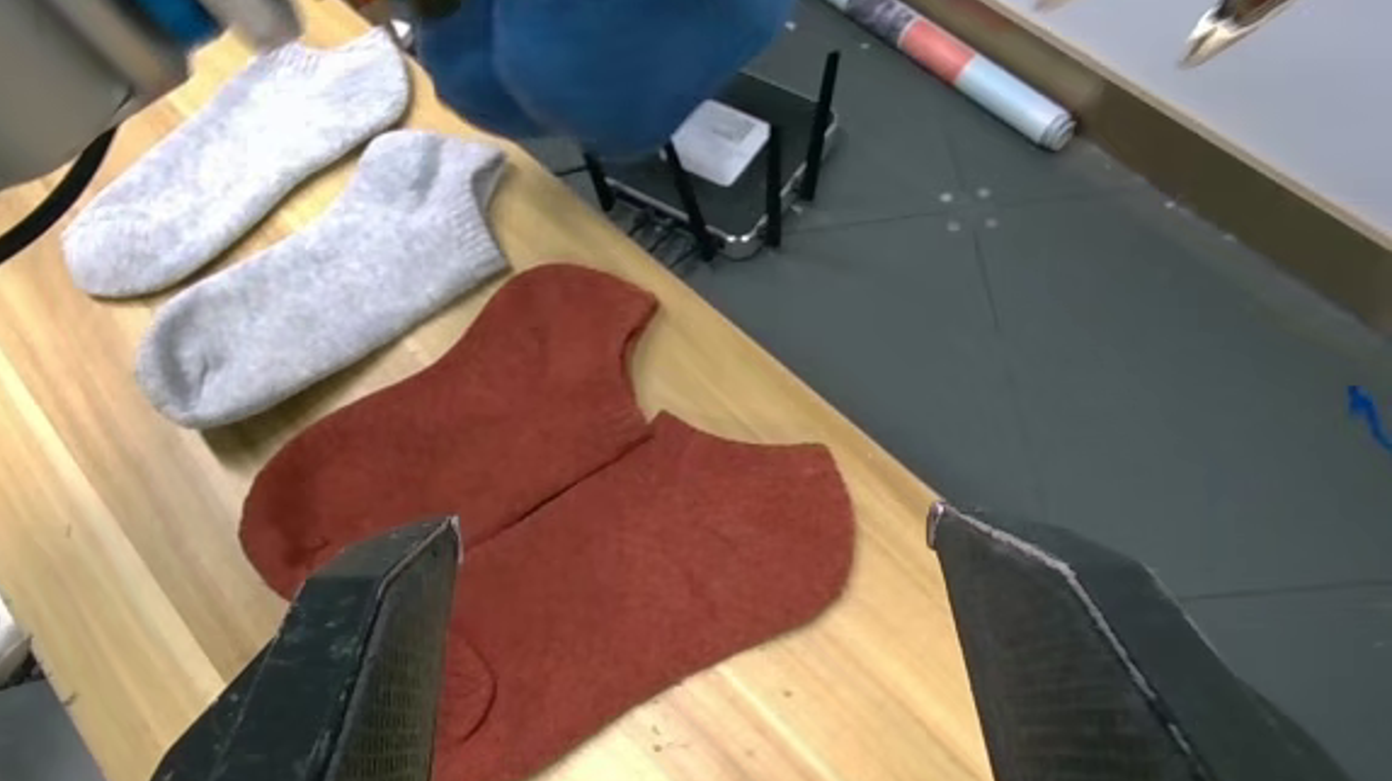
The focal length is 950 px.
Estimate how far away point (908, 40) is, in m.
1.208
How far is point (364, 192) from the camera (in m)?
0.443
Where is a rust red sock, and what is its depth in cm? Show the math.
Position in the image: (527, 406)
Edges: (270, 584), (653, 303)
Apparent size = √((653 - 270)² + (584 - 303)²) = 475 px
Physical size ≈ 19.0 cm
Depth = focal length · physical size / apparent size = 950 · 19.0 / 475 = 38.0 cm
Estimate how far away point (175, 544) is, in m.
0.391
